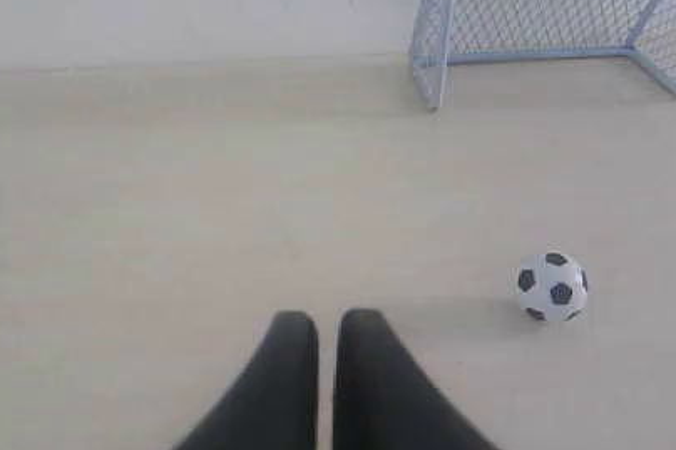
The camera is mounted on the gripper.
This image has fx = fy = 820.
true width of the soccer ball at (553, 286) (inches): 1.3
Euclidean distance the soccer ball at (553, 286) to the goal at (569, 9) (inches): 14.7
